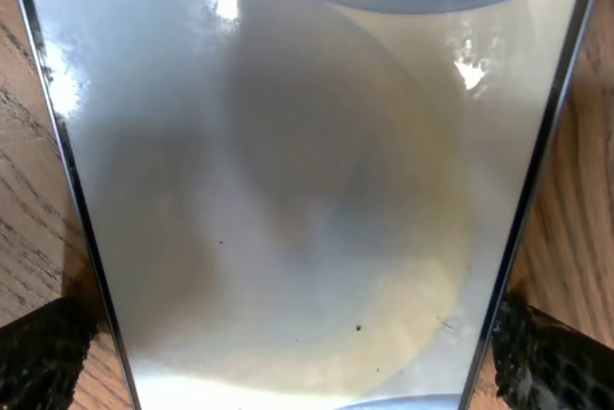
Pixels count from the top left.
* **pre-approach fingertip alignment for the phone:** 0 centimetres right, 5 centimetres up
